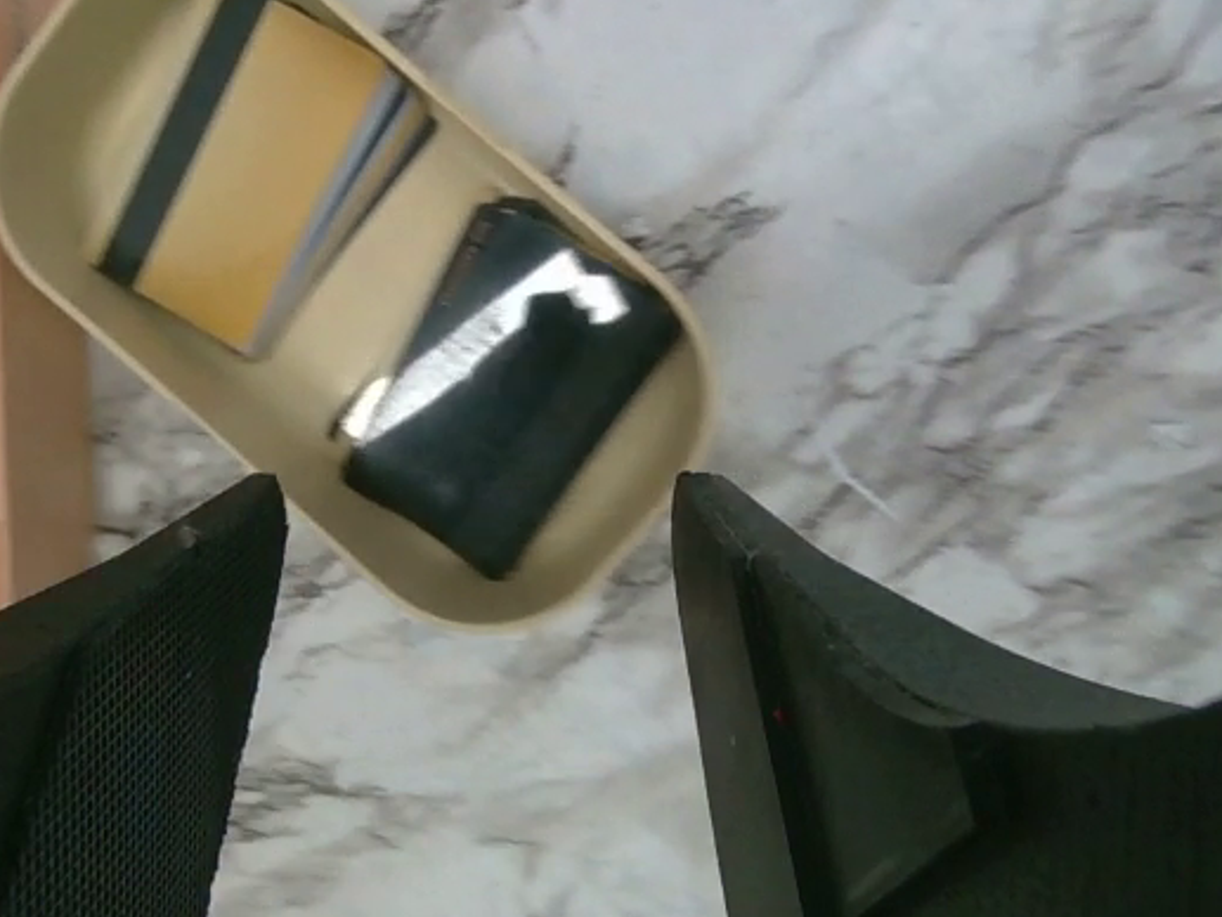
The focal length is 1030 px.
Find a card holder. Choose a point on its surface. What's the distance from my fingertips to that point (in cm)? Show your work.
Where the fingertips would meet: pixel (476, 497), depth ≈ 14.9 cm
Card holder: pixel (542, 339), depth ≈ 26.6 cm
Forward = object depth − fingertip depth = 26.6 − 14.9 = 11.7 cm
Right of the fingertips ≈ 1.1 cm
Down from the fingertips ≈ -2.6 cm
Straight-line distance = √(forward² + right² + down²) = √(11.7² + 1.1² + (-2.6)²) = 12.0 cm
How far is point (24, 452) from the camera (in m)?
0.271
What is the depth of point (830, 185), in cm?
26.7
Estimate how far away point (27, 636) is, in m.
0.086
